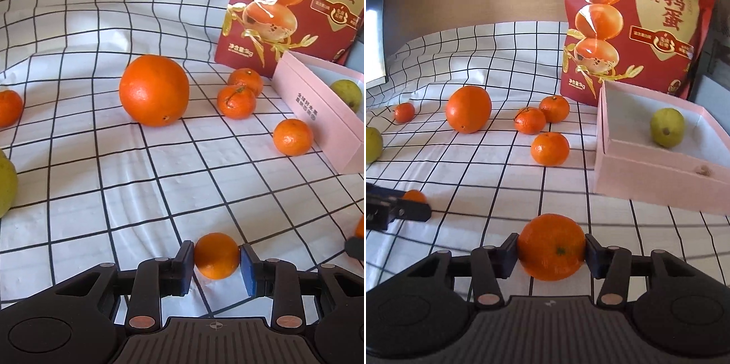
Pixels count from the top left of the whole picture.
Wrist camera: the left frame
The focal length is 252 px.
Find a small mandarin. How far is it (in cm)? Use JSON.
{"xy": [216, 255], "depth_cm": 13.9}
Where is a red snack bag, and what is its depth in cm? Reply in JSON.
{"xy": [295, 12], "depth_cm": 30.2}
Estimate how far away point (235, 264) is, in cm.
14.3
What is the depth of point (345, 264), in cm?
19.1
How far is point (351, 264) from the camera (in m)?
0.192
